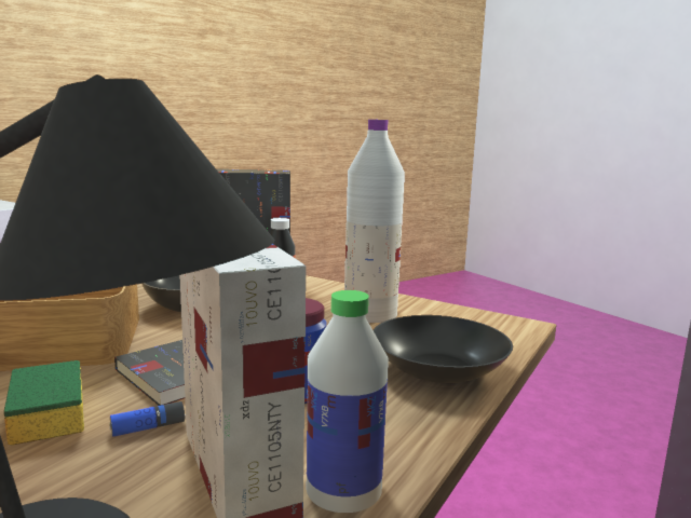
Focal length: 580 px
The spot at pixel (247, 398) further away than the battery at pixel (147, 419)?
no

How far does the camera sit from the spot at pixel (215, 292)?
The camera's distance to the spot at pixel (215, 292) comes out to 399 mm.

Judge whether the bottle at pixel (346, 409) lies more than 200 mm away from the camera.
yes

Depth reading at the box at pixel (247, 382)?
The camera's distance to the box at pixel (247, 382) comes out to 411 mm.

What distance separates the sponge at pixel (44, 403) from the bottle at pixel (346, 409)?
The sponge at pixel (44, 403) and the bottle at pixel (346, 409) sit about 312 mm from each other.

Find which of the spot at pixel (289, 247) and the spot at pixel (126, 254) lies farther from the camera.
Of the pair the spot at pixel (289, 247) and the spot at pixel (126, 254), the one farther out is the spot at pixel (289, 247).

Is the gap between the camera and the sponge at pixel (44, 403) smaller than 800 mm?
yes

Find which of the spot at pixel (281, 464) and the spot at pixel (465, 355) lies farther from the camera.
In terms of distance to the camera, between the spot at pixel (281, 464) and the spot at pixel (465, 355) the larger belongs to the spot at pixel (465, 355).

